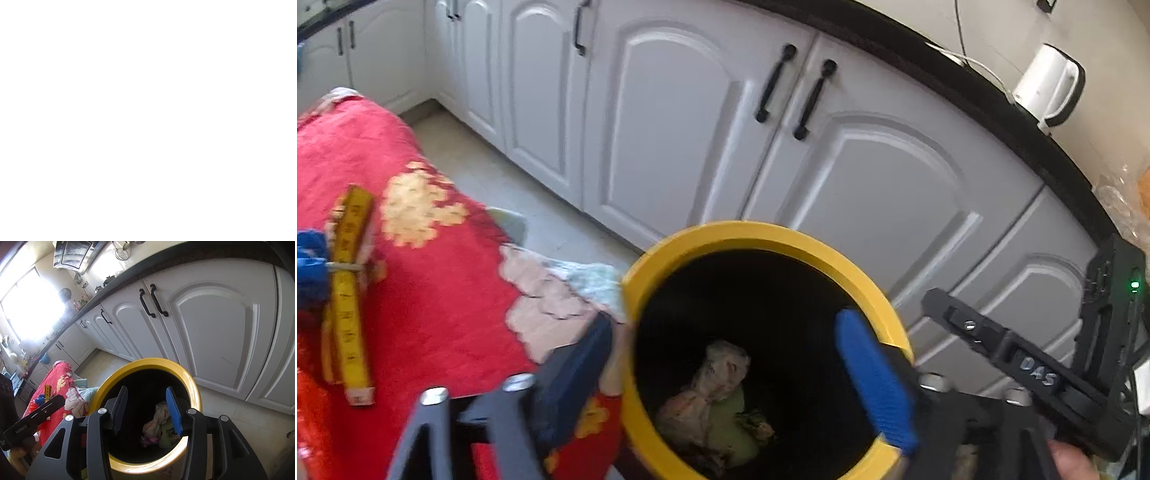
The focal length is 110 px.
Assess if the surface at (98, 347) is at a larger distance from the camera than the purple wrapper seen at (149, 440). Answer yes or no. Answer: yes
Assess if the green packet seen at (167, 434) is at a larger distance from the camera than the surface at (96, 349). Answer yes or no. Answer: no
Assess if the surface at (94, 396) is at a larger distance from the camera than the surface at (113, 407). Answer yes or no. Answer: yes
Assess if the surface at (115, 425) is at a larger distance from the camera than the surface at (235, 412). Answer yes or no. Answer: no
